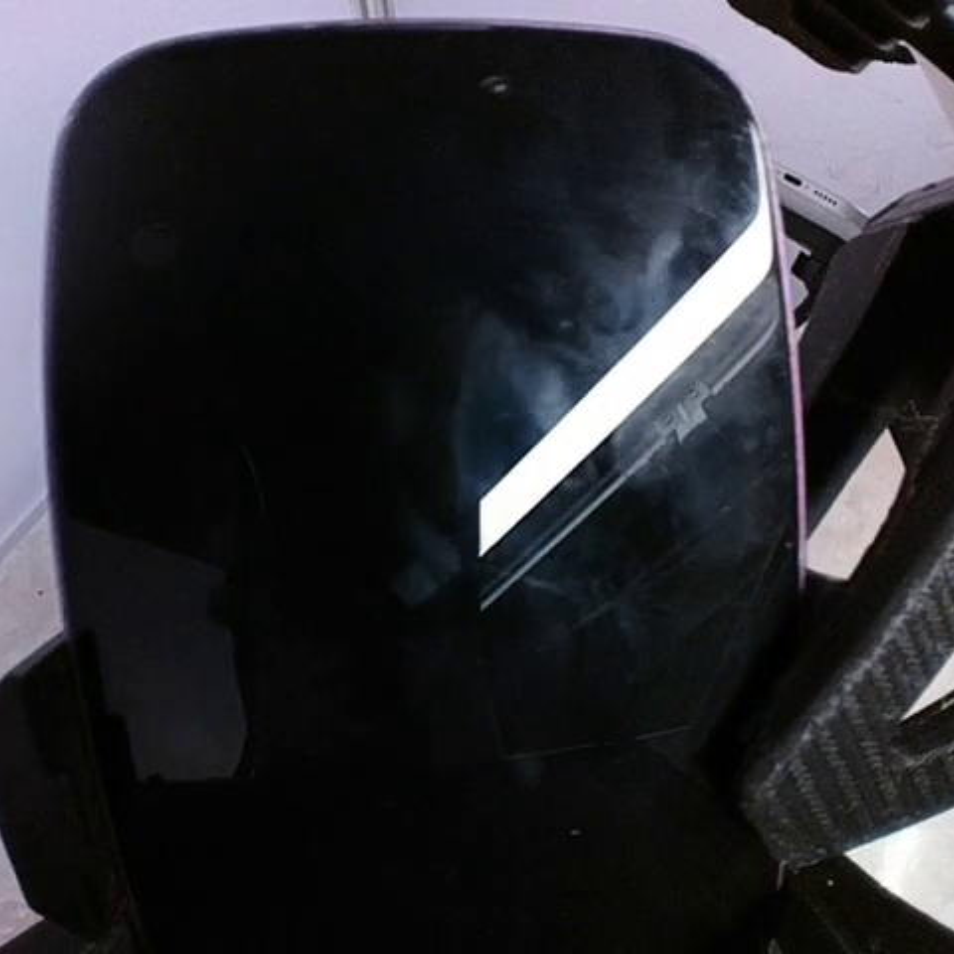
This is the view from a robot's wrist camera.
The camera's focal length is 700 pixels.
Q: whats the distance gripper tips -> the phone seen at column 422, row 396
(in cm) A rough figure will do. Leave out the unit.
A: 7
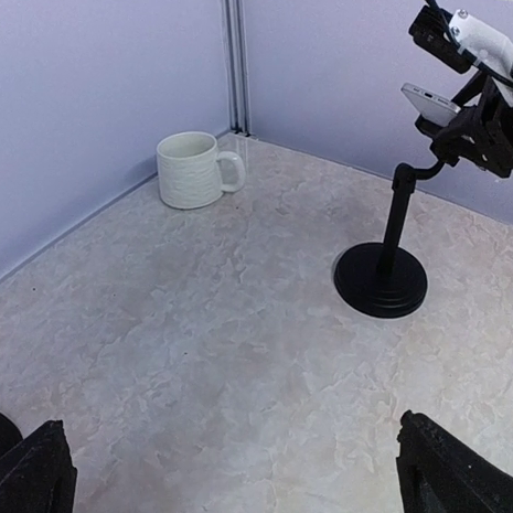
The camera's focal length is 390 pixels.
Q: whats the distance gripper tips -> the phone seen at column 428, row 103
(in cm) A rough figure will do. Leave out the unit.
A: 32
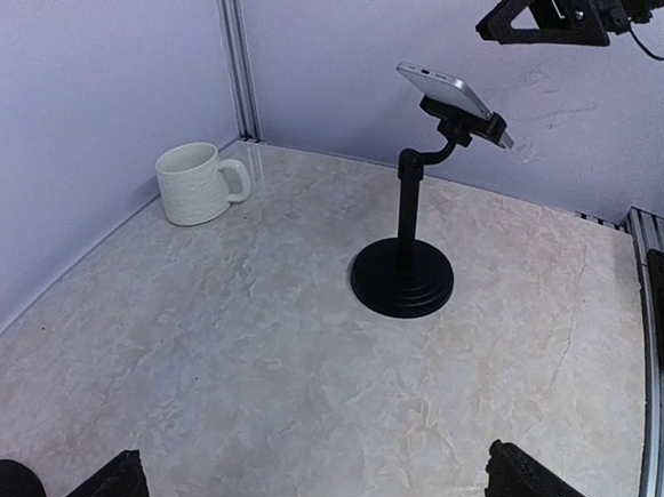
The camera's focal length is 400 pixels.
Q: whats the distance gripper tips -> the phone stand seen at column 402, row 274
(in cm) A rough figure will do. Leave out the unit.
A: 34
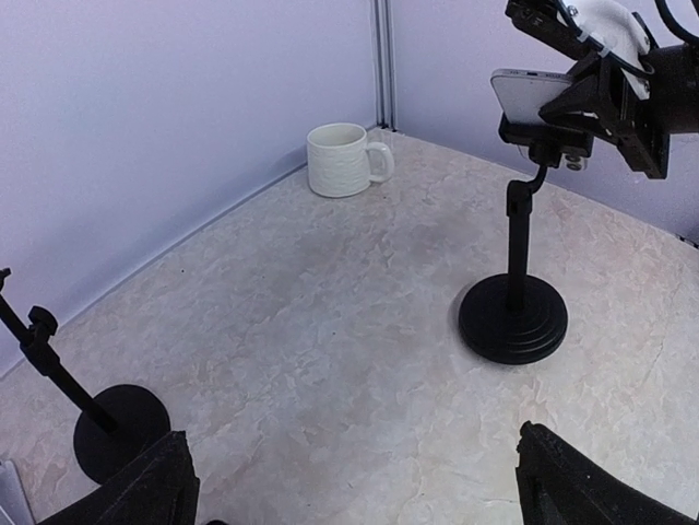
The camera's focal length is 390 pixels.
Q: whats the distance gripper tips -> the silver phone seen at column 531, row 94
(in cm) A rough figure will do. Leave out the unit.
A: 27
